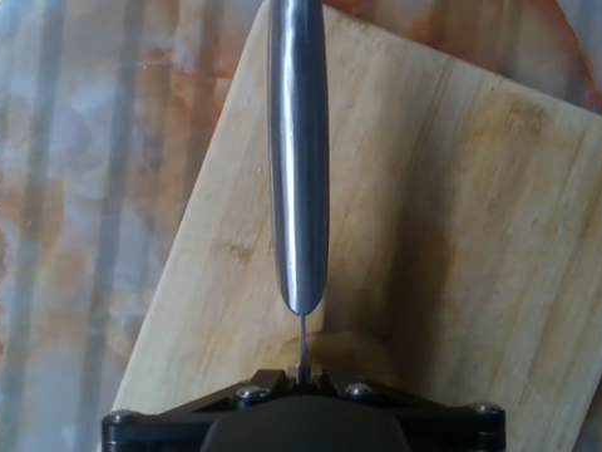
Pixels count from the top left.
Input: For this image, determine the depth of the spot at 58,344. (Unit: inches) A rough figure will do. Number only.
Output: 12
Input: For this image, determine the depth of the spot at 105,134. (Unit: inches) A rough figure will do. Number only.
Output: 12
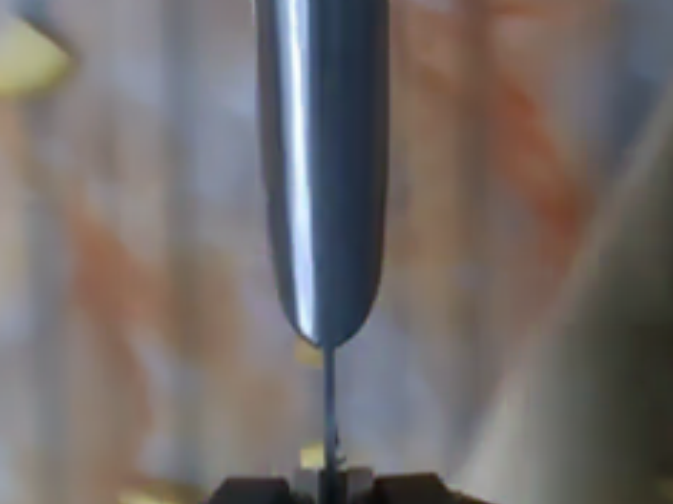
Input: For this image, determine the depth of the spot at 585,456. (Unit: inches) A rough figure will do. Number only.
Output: 13
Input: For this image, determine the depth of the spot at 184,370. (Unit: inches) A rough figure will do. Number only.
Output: 14
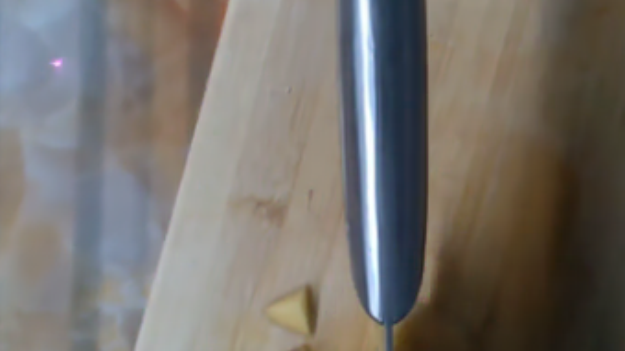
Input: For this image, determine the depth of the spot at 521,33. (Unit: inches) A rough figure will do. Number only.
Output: 11
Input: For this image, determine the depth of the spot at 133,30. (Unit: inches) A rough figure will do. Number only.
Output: 13
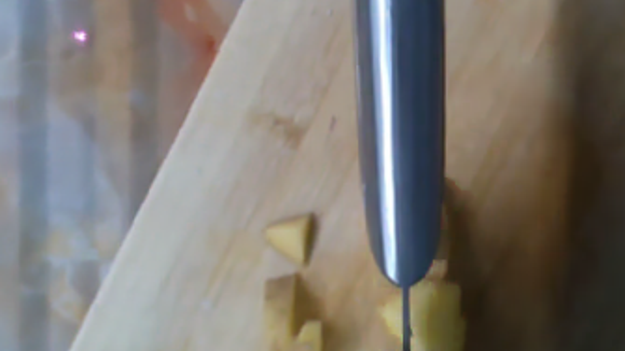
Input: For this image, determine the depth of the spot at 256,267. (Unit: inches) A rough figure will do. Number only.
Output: 12
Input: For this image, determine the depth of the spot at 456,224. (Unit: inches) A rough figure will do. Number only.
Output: 11
